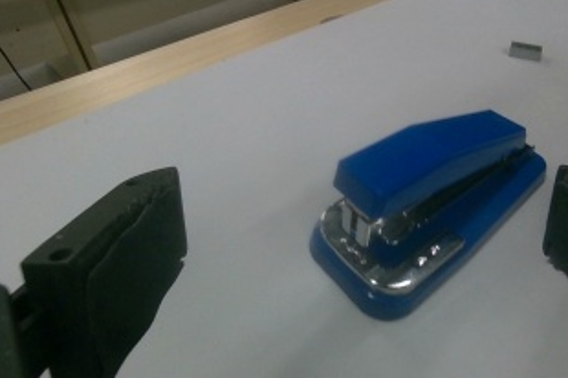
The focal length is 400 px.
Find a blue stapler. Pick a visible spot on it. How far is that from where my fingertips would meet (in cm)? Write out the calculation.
Where the fingertips would meet: pixel (359, 180), depth ≈ 11.2 cm
Blue stapler: pixel (436, 182), depth ≈ 15.4 cm
Ahead = object depth - fingertip depth = 15.4 - 11.2 = 4.2 cm
Right of the fingertips ≈ 3.4 cm
Down from the fingertips ≈ 0.3 cm
Distance = √(ahead² + right² + down²) = √(4.2² + 3.4² + 0.3²) = 5.4 cm
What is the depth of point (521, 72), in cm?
30.4
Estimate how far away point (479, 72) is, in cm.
30.4
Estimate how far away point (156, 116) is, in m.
0.264
